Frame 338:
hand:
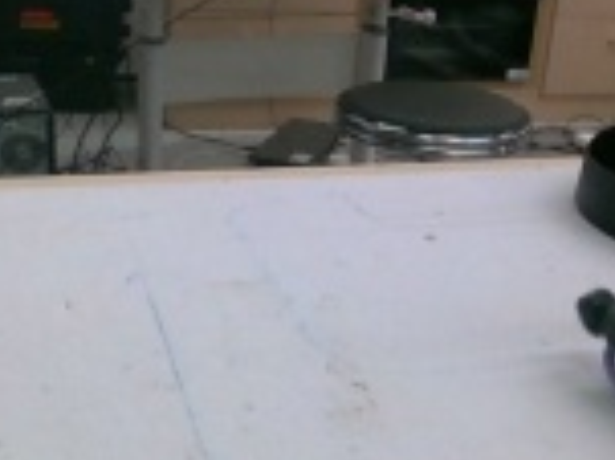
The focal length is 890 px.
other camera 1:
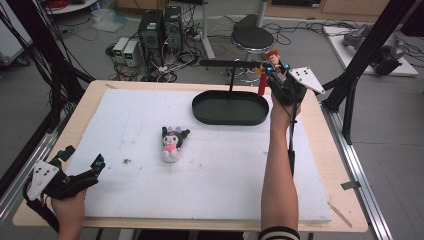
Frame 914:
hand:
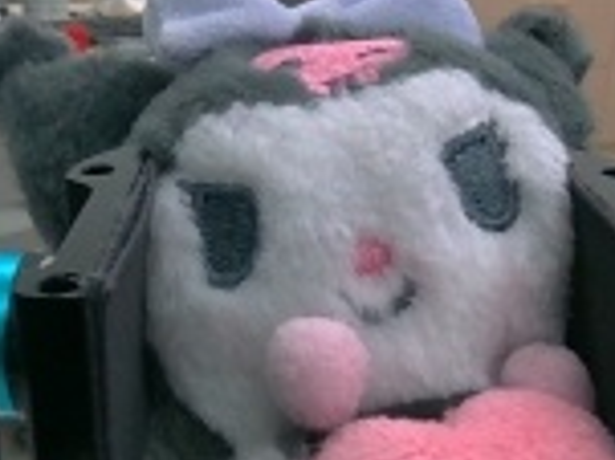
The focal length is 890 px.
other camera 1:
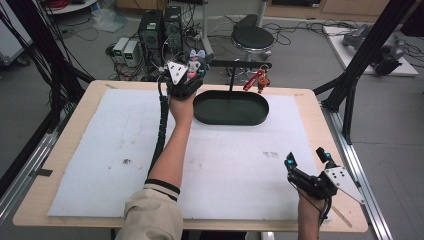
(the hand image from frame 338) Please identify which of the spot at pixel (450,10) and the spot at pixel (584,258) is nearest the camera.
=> the spot at pixel (584,258)
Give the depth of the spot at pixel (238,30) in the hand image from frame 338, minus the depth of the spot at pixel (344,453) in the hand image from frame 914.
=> 2338 mm
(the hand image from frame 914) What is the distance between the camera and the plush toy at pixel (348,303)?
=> ~73 mm
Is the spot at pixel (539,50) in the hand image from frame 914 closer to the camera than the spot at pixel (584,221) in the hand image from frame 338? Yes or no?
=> yes
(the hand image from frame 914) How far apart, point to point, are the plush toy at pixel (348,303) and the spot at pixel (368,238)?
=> ~6 mm
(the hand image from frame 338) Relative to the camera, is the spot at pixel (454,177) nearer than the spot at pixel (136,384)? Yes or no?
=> no
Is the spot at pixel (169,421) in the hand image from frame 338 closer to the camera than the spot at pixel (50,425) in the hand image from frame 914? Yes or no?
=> no
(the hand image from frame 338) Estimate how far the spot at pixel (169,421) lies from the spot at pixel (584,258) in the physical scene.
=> ~230 mm
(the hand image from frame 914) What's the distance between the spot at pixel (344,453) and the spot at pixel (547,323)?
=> ~26 mm
